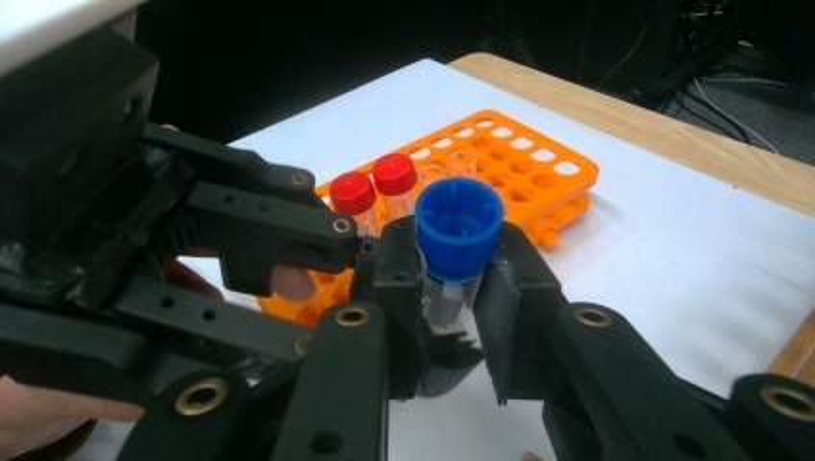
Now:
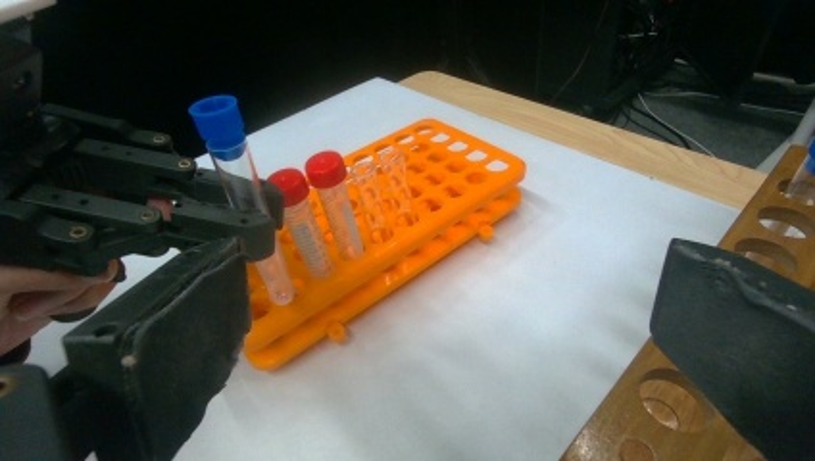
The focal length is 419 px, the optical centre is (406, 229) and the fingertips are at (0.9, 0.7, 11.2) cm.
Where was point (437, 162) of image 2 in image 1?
[499, 160]
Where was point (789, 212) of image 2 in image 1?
out of view
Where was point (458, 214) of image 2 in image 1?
[524, 221]
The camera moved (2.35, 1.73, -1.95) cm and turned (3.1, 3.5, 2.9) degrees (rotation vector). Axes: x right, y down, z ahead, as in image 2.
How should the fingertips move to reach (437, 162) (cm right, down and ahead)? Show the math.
Same point in image 1: (499, 160)
Lens distortion: small
Without the rotation = (499, 160) rotated by (-3.1, -3.5, -2.9) degrees = (469, 180)
Parallax in x = 469 - 437 = 32 px
Pixels from centre = 469 - 406 = 63 px
Depth = (focal length · move right - pixels from centre · move ahead) / parallax = (419 · 2.35 - 63 · (-1.95)) / 32 = (984.65 - (-122.85)) / 32 = 1107.5 / 32 = 34.6 cm
Right of the camera = (x - centre x) · depth / focal length = (437 - 406) · 34.6 / 419 = 2.6 cm
Down from the camera = (y - centre y) · depth / focal length = (162 - 229) · 34.6 / 419 = -5.5 cm
Offset = (right, down, depth) - fingertips = (2.6, -5.5, 34.6) - (0.9, 0.7, 11.2) = (1.7, -6.2, 23.4) cm
Is that point where the fingertips would close? no
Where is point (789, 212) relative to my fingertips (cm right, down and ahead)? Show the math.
Same point in image 1: out of view, so can't triangulate
Depth ≈ 20.1 cm
Right of the camera = (x - centre x) · depth / focal length = (789 - 406) · 20.1 / 419 = 18.4 cm
Down from the camera = (y - centre y) · depth / focal length = (212 - 229) · 20.1 / 419 = -0.8 cm
Offset = (right, down, depth) - fingertips = (18.4, -0.8, 20.1) - (0.9, 0.7, 11.2) = (17.5, -1.5, 8.9) cm
Is that point where the fingertips would close? no
